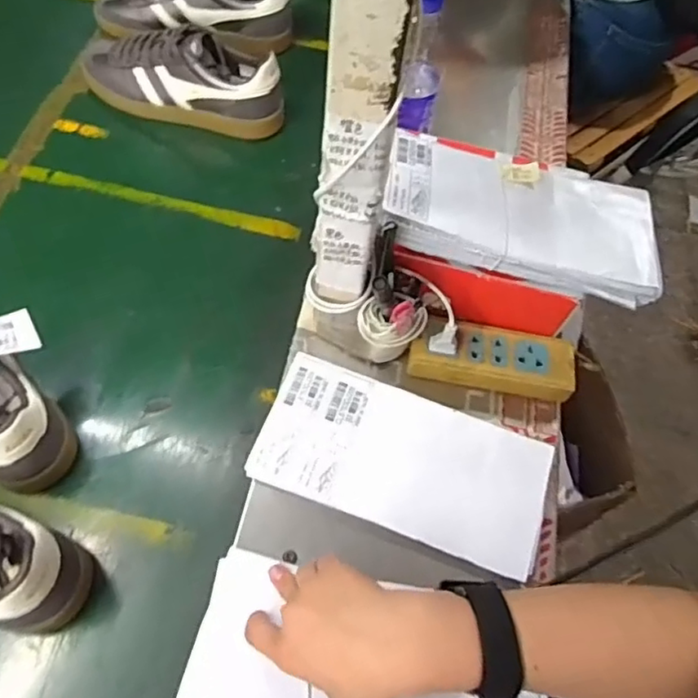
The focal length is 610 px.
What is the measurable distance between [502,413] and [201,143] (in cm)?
51.0

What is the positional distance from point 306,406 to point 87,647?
25.7 centimetres

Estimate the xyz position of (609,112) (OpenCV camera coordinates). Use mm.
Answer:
(451, -412, 1037)

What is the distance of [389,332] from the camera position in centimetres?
53.7

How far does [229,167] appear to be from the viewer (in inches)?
30.94

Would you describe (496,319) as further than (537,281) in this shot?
Yes

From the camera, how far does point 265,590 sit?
48.6cm

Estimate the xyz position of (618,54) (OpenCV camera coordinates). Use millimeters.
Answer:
(431, -473, 952)

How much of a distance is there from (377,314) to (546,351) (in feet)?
0.575

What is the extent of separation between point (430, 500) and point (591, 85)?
2.622ft

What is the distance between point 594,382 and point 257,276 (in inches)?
20.29

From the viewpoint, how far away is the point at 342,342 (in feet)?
1.982

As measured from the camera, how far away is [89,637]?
1.657 ft

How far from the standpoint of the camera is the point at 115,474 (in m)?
0.563

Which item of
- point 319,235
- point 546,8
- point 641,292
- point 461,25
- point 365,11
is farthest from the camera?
point 461,25

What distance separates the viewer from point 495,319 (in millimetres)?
586

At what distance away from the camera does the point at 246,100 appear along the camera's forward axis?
719mm

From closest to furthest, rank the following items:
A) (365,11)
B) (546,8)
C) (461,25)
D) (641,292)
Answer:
1. (365,11)
2. (641,292)
3. (546,8)
4. (461,25)

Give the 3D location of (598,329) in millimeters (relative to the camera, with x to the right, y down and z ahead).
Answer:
(585, -50, 1443)

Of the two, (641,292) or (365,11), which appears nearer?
(365,11)

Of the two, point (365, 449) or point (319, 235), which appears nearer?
point (319, 235)

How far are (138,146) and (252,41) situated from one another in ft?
0.700

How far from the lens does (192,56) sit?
689mm
